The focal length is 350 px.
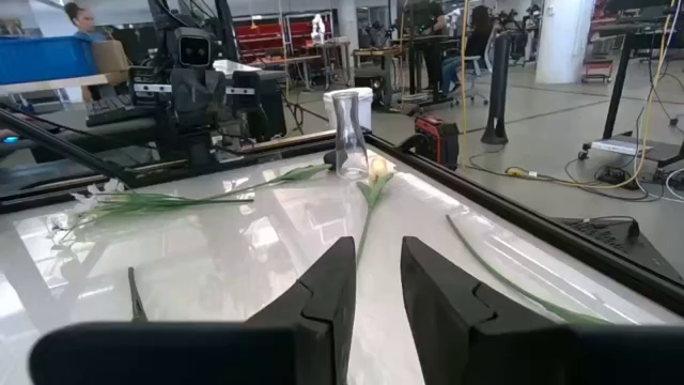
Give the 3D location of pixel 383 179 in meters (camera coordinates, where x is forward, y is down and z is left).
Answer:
(0.528, -0.022, -0.054)

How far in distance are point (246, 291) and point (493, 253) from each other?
250mm

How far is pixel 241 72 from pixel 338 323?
55.0 centimetres

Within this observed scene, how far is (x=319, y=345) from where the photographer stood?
5.0 centimetres

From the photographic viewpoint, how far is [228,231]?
43.6 centimetres

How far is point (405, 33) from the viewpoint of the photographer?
3972mm

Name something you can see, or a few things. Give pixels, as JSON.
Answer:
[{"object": "clear glass vase", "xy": [347, 135]}]

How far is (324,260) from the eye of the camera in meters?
0.09

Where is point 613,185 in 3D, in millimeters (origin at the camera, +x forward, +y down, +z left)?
(2095, -50, -1637)

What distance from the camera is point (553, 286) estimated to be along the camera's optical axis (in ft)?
0.99

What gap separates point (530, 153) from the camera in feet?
8.66

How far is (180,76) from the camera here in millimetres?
488

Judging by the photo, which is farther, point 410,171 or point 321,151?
point 321,151

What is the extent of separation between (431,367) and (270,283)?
11.08 inches

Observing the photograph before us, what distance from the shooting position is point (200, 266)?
0.38 metres

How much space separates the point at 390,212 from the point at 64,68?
1.19 metres

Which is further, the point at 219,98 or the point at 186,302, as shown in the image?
the point at 219,98

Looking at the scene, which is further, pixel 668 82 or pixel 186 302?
pixel 668 82
